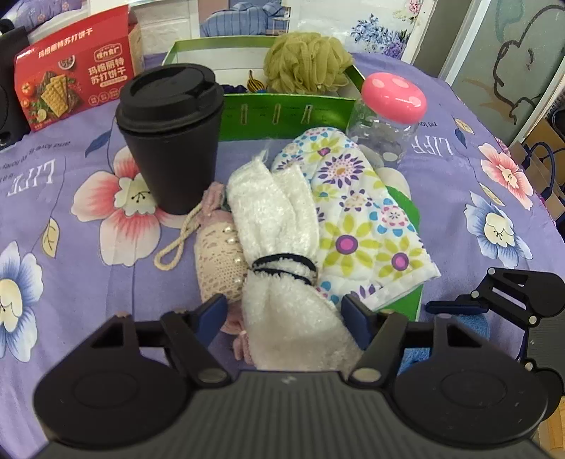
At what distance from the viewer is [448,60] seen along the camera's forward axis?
1.740ft

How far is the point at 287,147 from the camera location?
0.264 m

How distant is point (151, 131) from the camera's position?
147mm

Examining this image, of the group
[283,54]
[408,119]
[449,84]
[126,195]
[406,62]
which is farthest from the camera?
[449,84]

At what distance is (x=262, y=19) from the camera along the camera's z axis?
14.89 inches

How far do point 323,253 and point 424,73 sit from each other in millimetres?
628

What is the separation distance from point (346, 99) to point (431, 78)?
1.547ft

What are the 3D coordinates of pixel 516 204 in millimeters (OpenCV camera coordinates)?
(408, -54, 345)

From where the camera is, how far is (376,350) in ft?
0.225

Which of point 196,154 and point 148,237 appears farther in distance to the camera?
point 148,237

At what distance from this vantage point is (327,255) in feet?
0.594

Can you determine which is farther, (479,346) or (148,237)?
(148,237)

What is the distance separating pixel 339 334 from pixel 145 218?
0.206 m

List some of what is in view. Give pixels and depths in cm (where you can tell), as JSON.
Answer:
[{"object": "green box", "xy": [283, 113], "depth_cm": 28.1}, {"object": "black lidded cup", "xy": [169, 137], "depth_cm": 15.5}, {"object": "white towel roll", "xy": [278, 247], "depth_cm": 15.2}, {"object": "pink lid", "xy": [388, 116], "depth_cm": 20.9}, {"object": "floral mitt", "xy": [360, 219], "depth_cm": 18.7}, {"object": "green mesh puff", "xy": [307, 61]}]

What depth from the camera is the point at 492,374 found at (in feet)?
0.157

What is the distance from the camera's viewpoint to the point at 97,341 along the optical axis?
0.065 metres

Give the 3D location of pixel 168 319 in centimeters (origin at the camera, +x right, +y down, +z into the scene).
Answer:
(-4.5, 3.1, 8.6)

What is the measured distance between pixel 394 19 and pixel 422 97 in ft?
1.395
